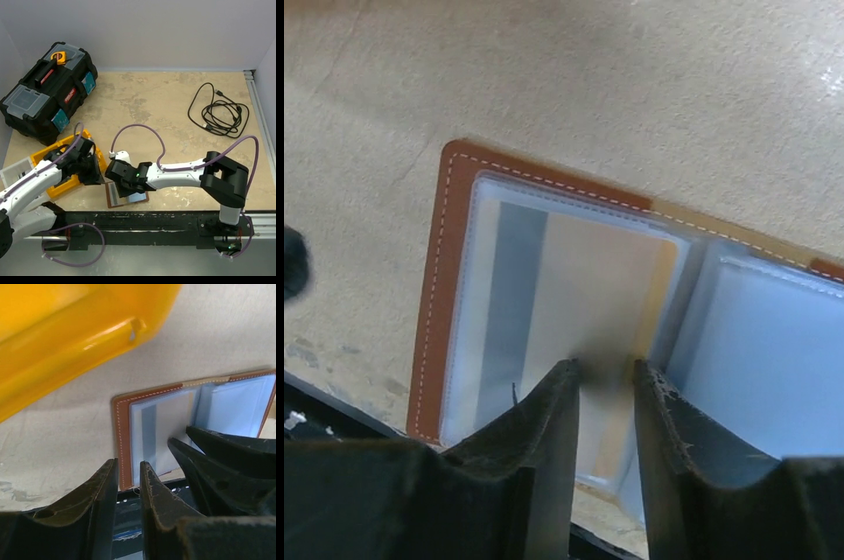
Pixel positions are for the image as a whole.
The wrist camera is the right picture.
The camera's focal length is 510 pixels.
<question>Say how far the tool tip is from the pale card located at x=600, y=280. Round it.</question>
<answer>3 centimetres</answer>
